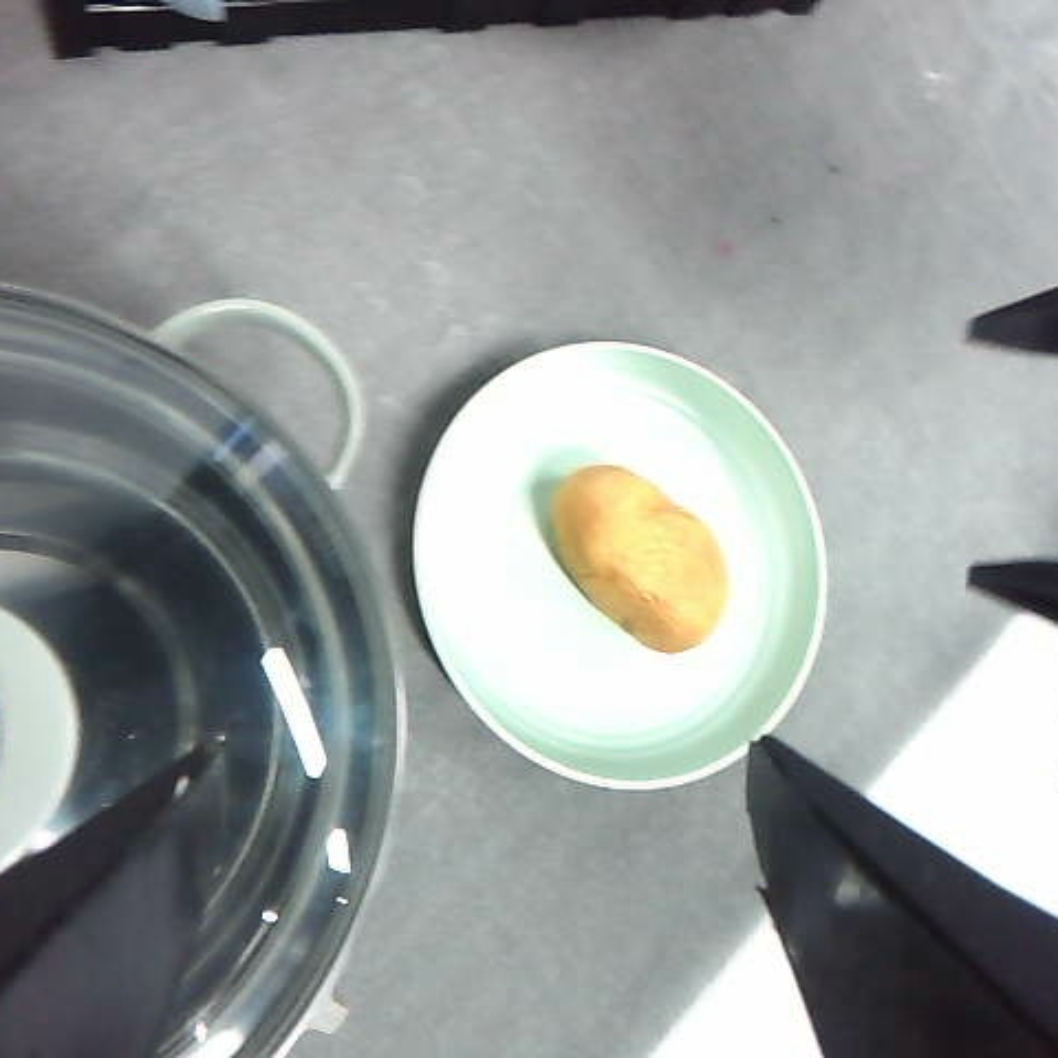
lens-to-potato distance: 17in
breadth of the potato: 2in
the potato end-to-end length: 4in
